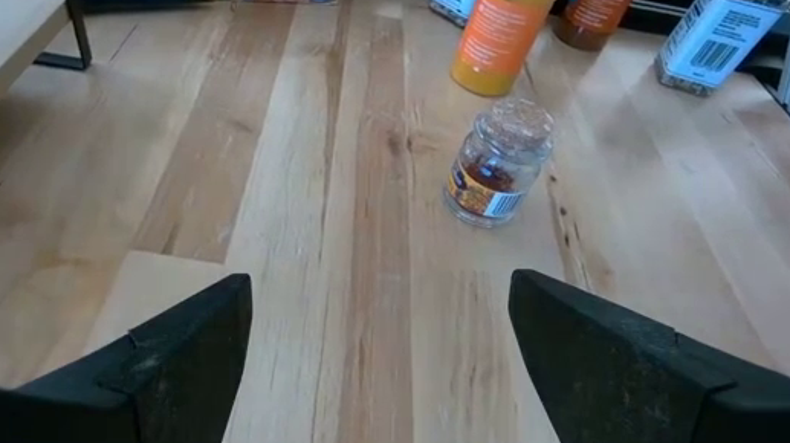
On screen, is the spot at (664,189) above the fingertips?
Yes.
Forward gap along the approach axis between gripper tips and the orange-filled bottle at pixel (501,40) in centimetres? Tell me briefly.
Around 24.2 centimetres to go.
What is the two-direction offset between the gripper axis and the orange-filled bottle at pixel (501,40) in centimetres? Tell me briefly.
That's 10.1 centimetres to the right and 4.8 centimetres up.
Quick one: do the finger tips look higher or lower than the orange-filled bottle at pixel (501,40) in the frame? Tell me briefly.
In the frame, the finger tips appear lower than the orange-filled bottle at pixel (501,40).
